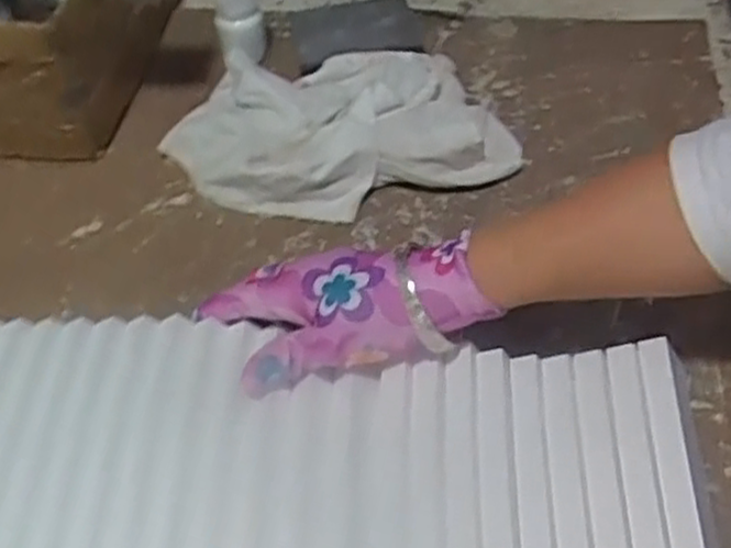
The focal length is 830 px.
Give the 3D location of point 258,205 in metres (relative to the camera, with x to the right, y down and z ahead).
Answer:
(-0.076, -0.049, 0.592)

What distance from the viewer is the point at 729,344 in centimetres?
56.6

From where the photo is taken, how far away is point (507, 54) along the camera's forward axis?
664 millimetres

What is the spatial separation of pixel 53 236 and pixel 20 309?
0.182 ft

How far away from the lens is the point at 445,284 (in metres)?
0.436

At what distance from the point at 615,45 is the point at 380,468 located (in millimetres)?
398

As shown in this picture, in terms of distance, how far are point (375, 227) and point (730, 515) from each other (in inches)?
10.84

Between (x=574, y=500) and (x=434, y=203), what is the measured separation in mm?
228

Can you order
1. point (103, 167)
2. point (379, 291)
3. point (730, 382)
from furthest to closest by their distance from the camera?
point (103, 167)
point (730, 382)
point (379, 291)

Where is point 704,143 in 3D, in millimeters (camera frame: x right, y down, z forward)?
(155, -60, 387)

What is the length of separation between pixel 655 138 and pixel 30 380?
45.0cm

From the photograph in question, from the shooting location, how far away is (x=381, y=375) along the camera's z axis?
468mm

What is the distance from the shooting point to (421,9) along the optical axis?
2.382 ft

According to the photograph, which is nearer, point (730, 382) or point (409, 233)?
point (730, 382)

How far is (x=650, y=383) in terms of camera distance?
1.538 ft

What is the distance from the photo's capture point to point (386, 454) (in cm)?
45.7

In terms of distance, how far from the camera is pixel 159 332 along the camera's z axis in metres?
0.491

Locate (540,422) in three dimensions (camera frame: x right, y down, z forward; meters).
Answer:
(0.095, 0.081, 0.461)

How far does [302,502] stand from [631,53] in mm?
428

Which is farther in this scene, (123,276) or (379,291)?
(123,276)

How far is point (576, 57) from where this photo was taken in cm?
64.2

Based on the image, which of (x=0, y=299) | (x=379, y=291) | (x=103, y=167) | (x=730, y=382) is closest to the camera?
(x=379, y=291)

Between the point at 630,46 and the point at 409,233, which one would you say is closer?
the point at 409,233
